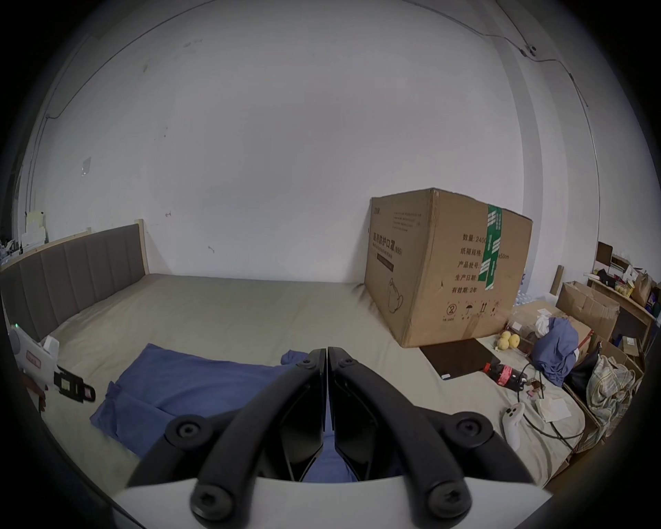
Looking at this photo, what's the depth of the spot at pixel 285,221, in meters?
1.04

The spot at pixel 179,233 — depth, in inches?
39

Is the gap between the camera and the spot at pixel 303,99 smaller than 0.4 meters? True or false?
false

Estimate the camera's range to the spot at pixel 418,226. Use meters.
0.54

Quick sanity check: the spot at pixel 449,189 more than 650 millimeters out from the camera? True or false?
true

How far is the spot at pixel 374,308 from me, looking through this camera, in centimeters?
85

